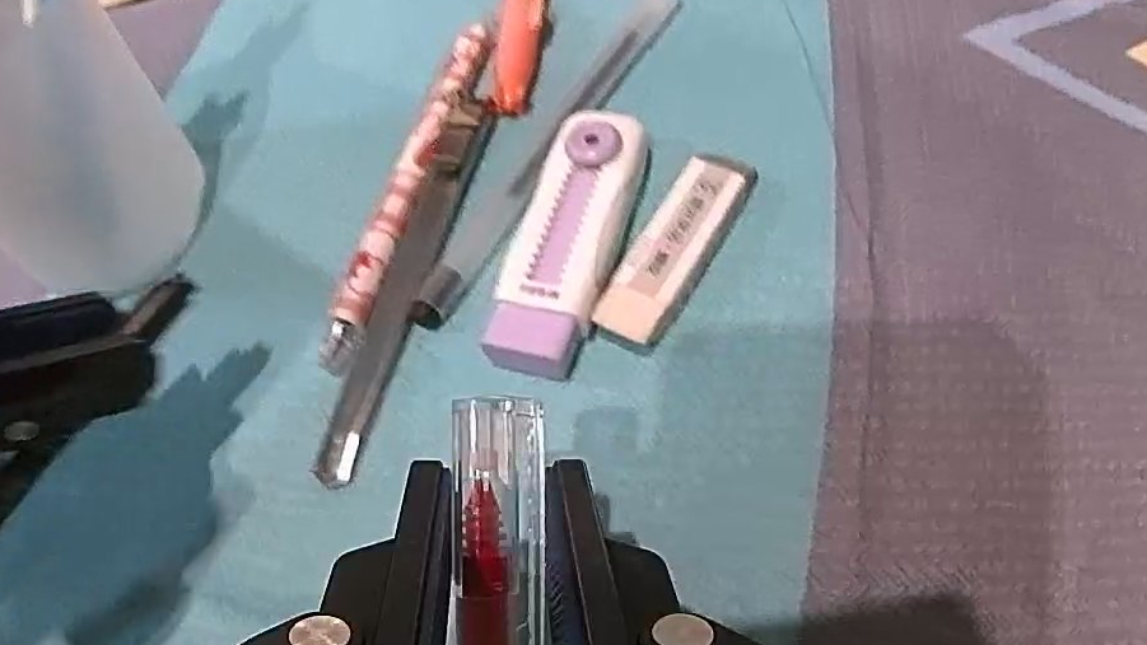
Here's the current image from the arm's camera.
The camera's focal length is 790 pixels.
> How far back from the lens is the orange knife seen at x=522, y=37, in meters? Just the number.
0.248
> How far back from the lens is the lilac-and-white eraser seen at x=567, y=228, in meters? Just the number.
0.194
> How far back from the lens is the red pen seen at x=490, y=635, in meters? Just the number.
0.104
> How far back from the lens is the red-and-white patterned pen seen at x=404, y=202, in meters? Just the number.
0.221
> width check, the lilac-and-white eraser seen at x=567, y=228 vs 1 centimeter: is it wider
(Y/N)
Y
